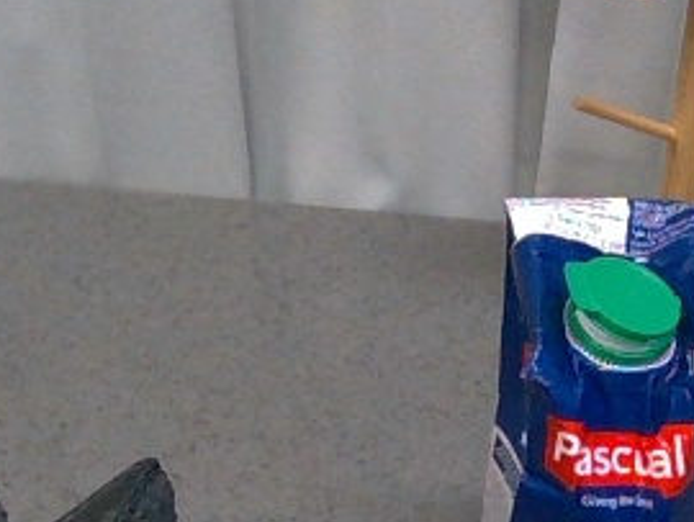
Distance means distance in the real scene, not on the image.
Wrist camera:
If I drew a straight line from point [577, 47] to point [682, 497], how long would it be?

approx. 40.0 cm

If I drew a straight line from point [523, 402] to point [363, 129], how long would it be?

approx. 43.3 cm

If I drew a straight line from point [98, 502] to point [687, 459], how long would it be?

approx. 21.1 cm

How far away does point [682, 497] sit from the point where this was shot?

approx. 27.1 cm

